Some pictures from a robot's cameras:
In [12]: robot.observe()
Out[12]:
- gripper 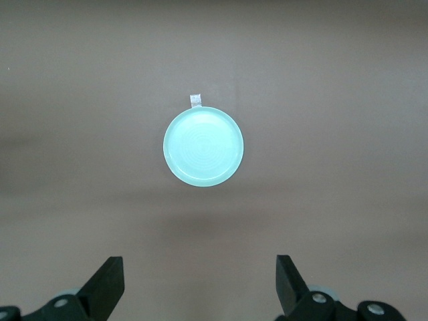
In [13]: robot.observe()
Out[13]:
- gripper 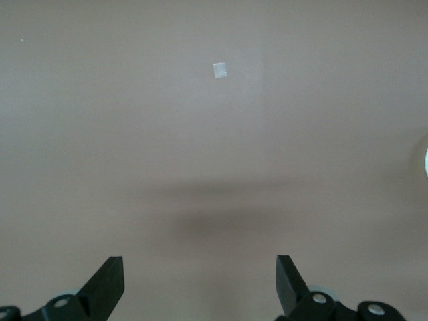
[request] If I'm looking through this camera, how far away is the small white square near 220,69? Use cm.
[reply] 54.1cm
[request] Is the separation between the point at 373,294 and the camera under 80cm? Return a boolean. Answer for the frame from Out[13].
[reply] true
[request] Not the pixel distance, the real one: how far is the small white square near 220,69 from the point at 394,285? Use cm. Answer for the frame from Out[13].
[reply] 64.0cm
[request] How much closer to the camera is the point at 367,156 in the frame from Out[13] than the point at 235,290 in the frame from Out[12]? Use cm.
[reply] 9.2cm
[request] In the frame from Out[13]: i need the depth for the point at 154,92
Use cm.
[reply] 55.4cm
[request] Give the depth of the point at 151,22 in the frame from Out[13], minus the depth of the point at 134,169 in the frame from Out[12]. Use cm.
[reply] -8.6cm
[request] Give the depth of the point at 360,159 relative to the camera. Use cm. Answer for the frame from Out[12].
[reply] 62.3cm
